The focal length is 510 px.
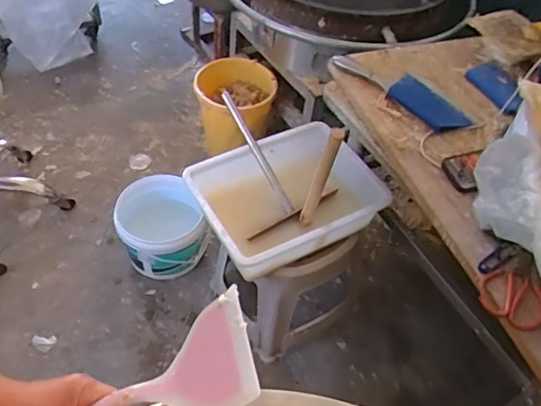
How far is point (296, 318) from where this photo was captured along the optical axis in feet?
4.425

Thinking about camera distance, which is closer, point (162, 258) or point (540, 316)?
point (540, 316)

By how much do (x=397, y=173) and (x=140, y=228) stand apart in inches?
25.89

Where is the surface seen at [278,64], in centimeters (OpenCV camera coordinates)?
(2.2, -39.9, 147.9)

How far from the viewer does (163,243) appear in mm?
1237

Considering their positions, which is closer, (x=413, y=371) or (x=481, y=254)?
(x=481, y=254)

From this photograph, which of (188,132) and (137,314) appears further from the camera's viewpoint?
(188,132)

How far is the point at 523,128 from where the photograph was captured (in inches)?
27.32

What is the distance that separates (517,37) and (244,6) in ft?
2.115

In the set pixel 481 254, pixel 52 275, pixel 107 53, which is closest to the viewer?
pixel 481 254

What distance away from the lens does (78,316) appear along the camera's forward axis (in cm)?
128.0

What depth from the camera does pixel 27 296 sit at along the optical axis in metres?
1.321

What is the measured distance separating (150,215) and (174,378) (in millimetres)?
938

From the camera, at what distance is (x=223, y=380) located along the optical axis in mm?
375

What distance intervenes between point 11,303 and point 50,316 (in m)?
0.108

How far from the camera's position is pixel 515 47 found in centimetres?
100.8

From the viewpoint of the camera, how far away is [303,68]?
4.555 ft

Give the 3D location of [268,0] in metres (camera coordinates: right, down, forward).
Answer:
(-0.005, -0.502, 1.274)

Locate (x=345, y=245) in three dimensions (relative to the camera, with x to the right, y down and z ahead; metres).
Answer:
(0.154, 0.087, 1.058)

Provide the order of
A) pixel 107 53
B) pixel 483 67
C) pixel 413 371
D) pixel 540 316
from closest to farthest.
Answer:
pixel 540 316 → pixel 483 67 → pixel 413 371 → pixel 107 53

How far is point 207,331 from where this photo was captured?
420 millimetres

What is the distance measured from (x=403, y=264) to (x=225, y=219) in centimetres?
57.7

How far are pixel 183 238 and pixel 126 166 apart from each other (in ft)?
1.636
